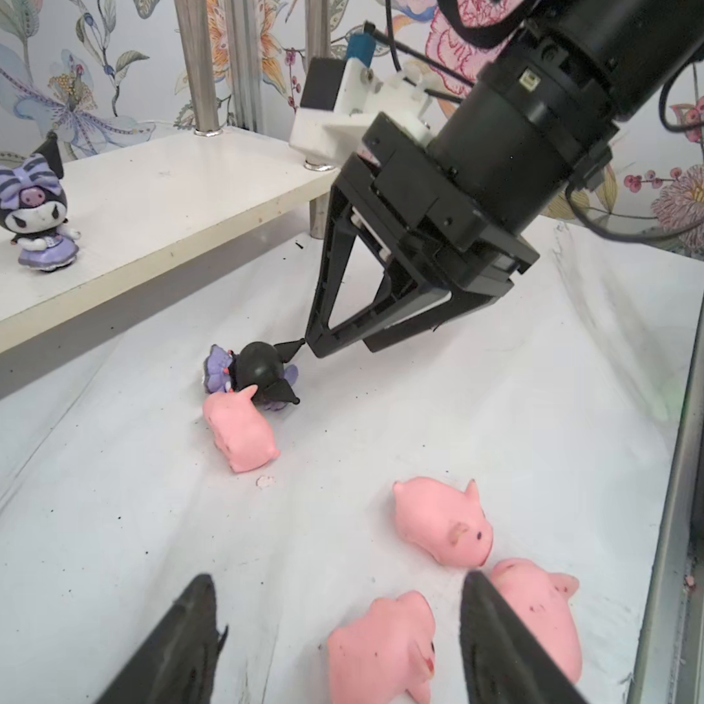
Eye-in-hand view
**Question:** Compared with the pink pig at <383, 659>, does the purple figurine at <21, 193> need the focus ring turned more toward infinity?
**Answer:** yes

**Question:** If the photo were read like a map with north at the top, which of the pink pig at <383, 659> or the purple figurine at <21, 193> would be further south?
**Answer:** the pink pig

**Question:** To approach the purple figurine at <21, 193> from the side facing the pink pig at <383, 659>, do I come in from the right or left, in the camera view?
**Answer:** right

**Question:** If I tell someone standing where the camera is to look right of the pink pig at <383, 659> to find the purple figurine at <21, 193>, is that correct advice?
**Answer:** no

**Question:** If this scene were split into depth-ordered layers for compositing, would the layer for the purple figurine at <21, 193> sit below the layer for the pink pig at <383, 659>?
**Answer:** yes

